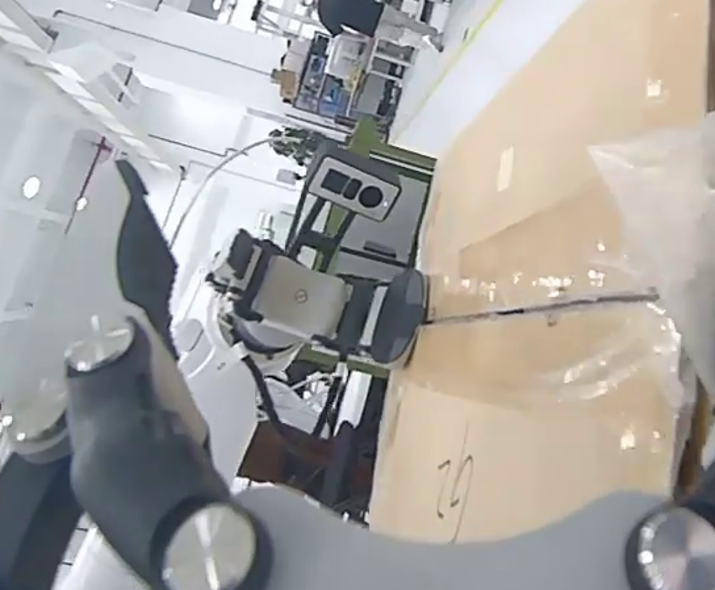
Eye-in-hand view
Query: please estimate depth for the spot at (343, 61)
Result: 551 centimetres.
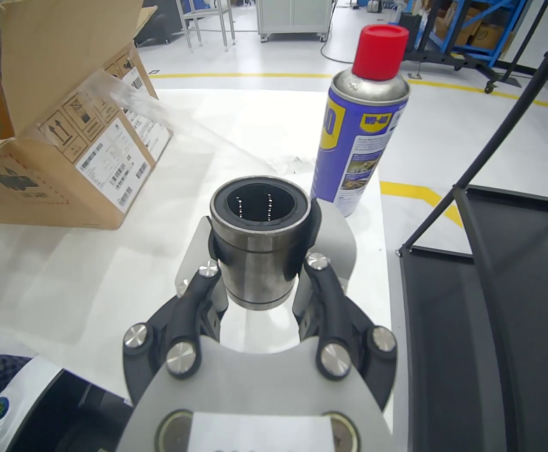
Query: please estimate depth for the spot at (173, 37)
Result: 381 centimetres.
